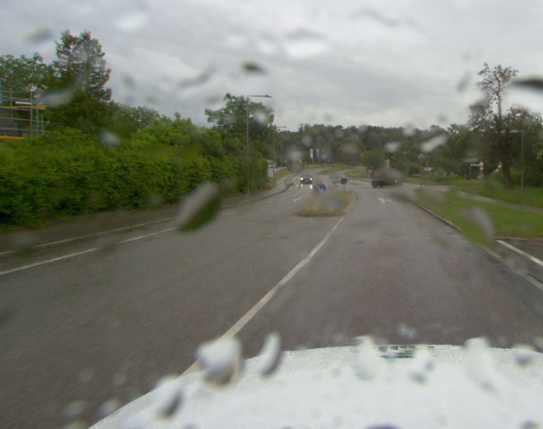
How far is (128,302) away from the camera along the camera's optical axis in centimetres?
674

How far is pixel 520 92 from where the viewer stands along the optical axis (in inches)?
981

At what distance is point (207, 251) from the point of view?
441 inches

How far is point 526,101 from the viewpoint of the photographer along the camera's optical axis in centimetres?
2442

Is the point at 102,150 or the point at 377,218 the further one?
the point at 102,150

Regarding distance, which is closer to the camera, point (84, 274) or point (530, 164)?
point (84, 274)

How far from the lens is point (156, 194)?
23137 mm

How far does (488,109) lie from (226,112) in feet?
131

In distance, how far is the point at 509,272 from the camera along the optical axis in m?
6.49

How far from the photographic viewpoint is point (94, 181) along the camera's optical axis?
18.3 m

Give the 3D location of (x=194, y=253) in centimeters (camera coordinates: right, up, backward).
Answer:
(-155, -84, -1080)

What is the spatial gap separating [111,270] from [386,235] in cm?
672

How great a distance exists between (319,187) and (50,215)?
31.5 feet

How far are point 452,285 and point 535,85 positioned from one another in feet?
81.4

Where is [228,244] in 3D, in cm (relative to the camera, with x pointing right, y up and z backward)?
(-94, -73, -1214)

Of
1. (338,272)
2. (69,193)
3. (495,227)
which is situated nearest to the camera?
(338,272)

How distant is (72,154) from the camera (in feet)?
60.2

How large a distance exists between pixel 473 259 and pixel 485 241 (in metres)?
2.83

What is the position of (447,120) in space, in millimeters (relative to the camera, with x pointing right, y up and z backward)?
(17517, 9185, -41090)

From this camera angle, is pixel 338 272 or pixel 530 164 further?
pixel 530 164

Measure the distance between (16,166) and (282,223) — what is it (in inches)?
309

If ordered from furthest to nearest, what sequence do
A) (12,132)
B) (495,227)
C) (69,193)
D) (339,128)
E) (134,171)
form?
(12,132) > (134,171) > (339,128) > (69,193) > (495,227)

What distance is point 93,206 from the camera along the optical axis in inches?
714
